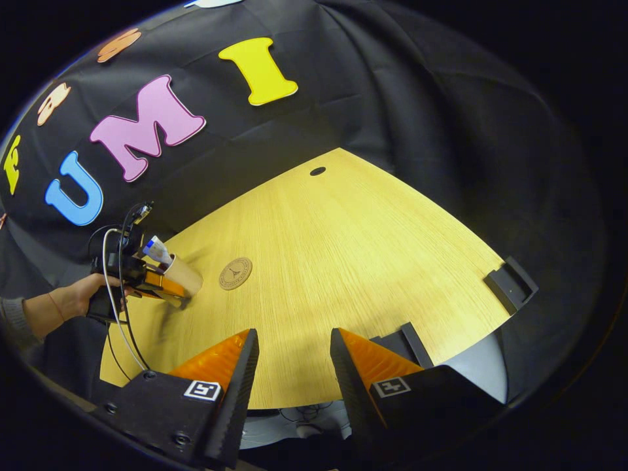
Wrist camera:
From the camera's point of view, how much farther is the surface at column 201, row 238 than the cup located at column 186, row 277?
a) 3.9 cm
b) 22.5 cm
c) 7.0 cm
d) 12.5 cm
b)
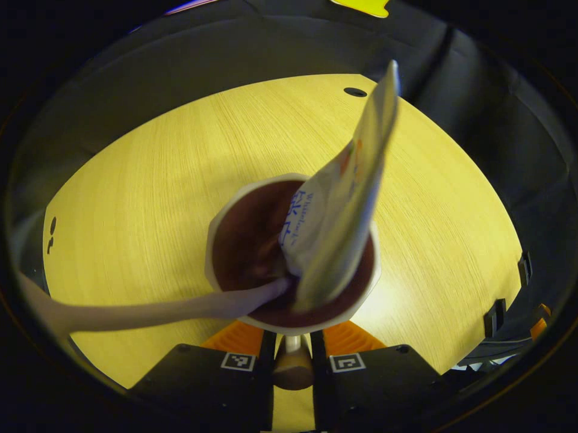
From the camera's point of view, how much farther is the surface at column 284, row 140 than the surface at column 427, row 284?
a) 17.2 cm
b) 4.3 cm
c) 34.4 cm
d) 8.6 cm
d)
